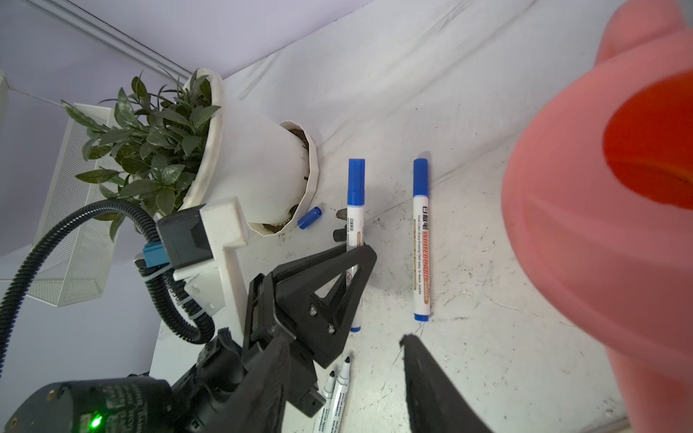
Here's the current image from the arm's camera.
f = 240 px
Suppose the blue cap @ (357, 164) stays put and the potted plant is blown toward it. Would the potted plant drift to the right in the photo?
yes
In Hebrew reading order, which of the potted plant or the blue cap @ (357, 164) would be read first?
the blue cap
